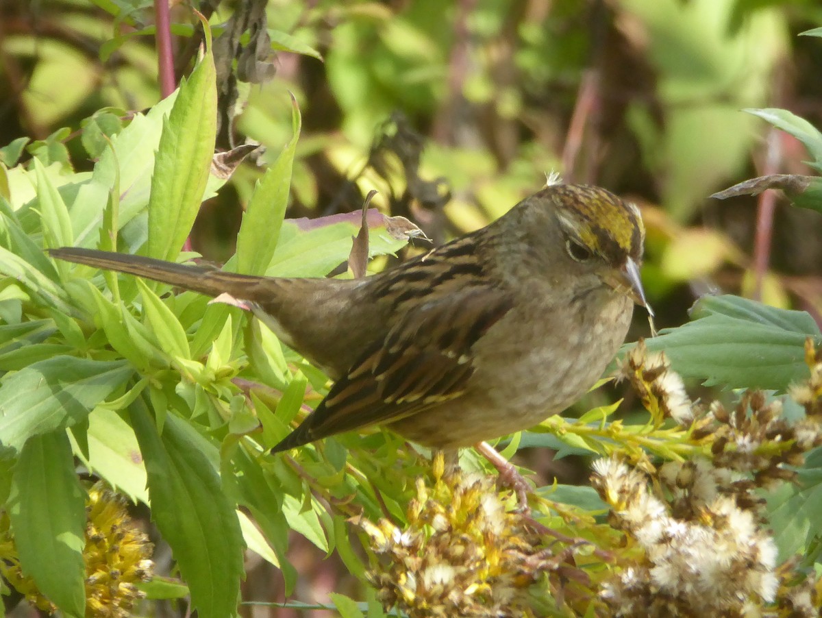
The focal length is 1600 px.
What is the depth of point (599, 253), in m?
0.439
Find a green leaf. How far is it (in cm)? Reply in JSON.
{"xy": [183, 163], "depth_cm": 38.0}
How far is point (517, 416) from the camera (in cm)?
41.6
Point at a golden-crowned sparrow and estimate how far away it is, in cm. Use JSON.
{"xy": [453, 320], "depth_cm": 44.6}
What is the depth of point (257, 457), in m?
0.368
